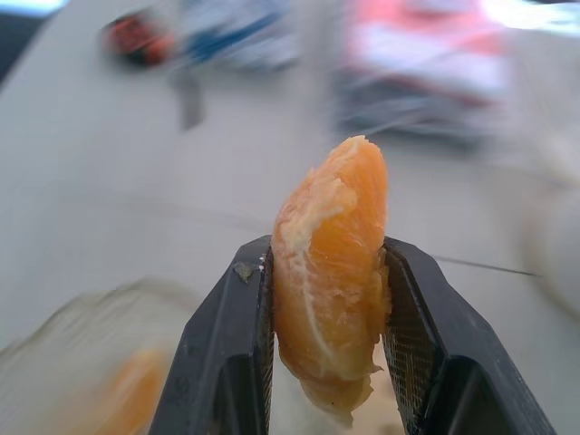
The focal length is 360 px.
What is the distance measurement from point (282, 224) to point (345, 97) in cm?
32.2

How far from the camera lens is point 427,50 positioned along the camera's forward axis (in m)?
0.379

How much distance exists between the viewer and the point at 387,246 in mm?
80

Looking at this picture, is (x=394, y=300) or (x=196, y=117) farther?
(x=196, y=117)

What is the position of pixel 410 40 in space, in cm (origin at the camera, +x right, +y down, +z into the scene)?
(13.1, -19.2, 38.2)

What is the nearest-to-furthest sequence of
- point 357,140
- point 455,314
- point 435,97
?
1. point 455,314
2. point 357,140
3. point 435,97

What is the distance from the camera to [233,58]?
1.253ft

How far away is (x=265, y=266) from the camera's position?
0.073 metres

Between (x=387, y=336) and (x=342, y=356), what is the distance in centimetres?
1.3

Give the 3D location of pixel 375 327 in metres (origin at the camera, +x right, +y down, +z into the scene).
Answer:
(0.018, 0.024, 0.076)

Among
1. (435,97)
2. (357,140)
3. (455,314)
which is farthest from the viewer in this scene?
(435,97)

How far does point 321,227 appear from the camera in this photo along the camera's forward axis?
7.4cm

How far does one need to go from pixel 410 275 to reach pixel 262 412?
38mm

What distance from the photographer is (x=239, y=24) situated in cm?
39.4

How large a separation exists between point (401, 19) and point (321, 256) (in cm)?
41.4

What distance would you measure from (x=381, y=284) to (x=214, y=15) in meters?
0.412

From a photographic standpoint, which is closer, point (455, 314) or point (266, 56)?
point (455, 314)

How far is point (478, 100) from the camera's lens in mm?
366

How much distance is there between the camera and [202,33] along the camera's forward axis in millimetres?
385

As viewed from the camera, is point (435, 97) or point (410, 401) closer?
point (410, 401)

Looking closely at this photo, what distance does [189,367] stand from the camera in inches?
2.22

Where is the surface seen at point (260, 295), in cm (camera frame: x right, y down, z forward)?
(-0.5, 1.4, 6.5)
